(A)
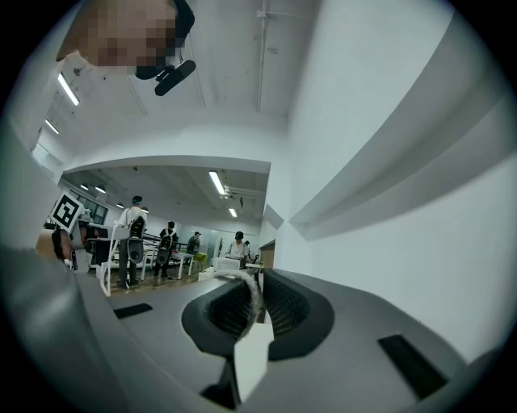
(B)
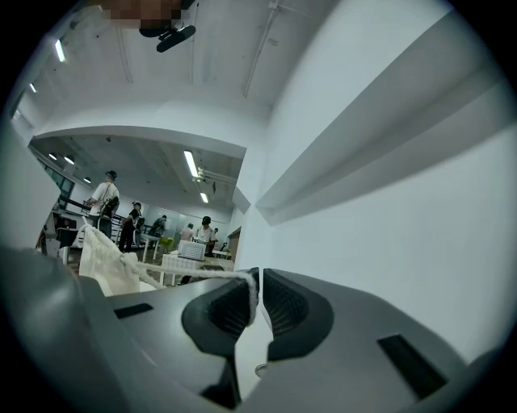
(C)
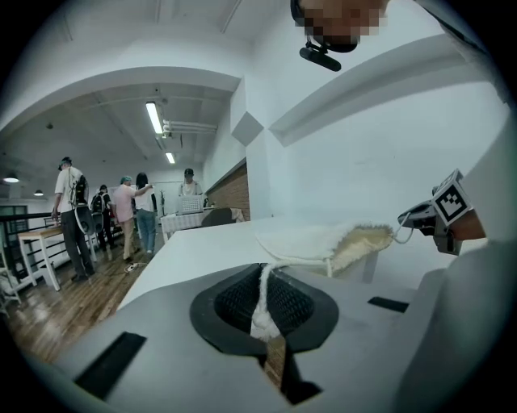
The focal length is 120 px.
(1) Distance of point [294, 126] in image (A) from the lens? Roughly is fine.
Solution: 1.1 m
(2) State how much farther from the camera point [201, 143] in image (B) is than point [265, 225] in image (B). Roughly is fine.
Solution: 0.3 m
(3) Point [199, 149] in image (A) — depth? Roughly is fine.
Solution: 1.3 m
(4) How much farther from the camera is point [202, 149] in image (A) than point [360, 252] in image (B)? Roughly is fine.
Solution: 1.0 m
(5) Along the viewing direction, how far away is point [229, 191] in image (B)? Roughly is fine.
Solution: 5.0 m
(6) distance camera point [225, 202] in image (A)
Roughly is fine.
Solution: 4.7 m
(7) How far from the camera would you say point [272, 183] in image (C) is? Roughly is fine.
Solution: 0.9 m
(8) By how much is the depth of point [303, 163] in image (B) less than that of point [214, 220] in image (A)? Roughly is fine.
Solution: 5.9 m
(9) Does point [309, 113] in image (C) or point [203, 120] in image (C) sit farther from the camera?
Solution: Point [203, 120] in image (C)
